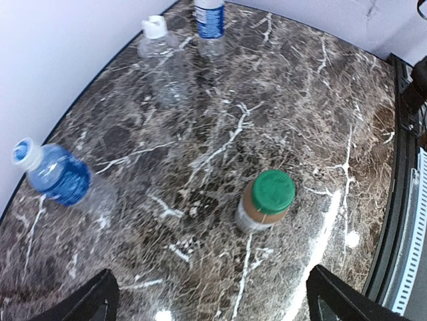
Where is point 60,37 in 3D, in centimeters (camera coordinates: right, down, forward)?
(-31.8, -26.6, 37.5)

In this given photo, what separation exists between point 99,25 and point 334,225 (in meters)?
0.663

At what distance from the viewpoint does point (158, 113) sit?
0.443 meters

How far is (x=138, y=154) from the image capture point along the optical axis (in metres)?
0.409

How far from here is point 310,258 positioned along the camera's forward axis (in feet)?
1.050

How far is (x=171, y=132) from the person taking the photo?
0.424 meters

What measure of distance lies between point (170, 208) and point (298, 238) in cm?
21.3

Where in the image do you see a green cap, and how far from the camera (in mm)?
(273, 191), 197 mm

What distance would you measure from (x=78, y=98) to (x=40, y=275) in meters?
0.416

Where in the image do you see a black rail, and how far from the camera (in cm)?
[404, 201], 33.9 cm

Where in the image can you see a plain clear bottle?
[161,53]

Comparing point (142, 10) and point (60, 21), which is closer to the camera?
point (60, 21)

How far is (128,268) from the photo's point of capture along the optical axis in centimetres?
32.9

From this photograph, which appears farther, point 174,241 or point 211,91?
point 211,91

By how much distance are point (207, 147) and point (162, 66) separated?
0.160 meters

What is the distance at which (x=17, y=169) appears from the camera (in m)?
0.402

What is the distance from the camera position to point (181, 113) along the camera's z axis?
44.0cm

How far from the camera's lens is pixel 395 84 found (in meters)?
0.460

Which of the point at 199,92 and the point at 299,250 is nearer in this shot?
the point at 299,250

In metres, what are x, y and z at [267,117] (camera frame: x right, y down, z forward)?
(0.114, -0.085, 0.428)
